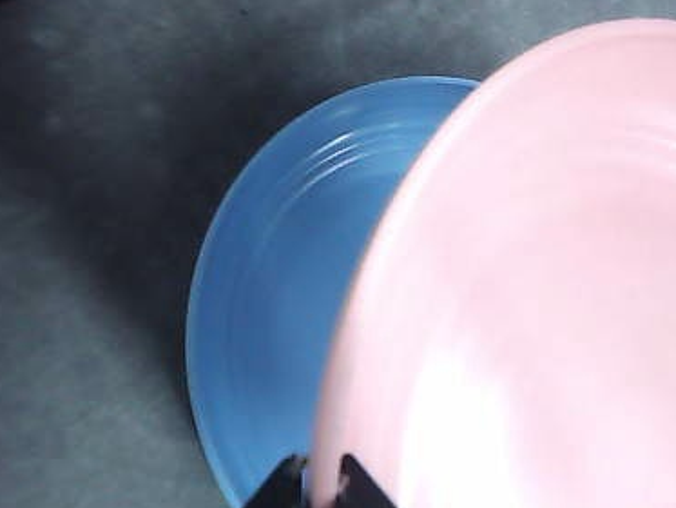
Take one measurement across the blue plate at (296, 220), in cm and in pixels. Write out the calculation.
Actual size: about 13.9 cm
Opposite edges: (206, 452), (375, 84)
Apparent size = sqrt((375 - 206)^2 + (452 - 84)^2) = 405 px
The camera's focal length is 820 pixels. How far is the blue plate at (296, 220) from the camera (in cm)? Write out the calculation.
Depth = focal length * actual size / apparent size = 820 * 13.9 / 405 = 28.1 cm
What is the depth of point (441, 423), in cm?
16.5
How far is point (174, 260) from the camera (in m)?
0.294
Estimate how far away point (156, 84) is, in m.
0.303
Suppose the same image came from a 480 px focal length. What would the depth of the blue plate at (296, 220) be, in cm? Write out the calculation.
Depth = focal length * actual size / apparent size = 480 * 13.9 / 405 = 16.5 cm
